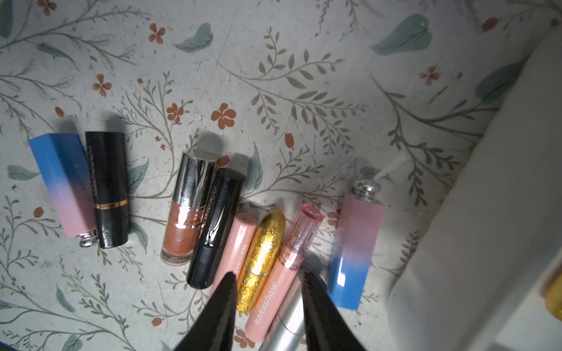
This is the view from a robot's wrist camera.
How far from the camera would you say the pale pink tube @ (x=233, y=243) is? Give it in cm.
13.9cm
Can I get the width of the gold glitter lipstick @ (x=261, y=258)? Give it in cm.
2.0cm
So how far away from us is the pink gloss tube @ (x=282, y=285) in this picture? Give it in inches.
5.6in
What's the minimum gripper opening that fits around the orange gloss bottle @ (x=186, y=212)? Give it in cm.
2.2cm
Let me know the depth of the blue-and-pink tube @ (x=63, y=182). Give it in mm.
137mm
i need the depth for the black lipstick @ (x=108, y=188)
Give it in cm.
13.8cm
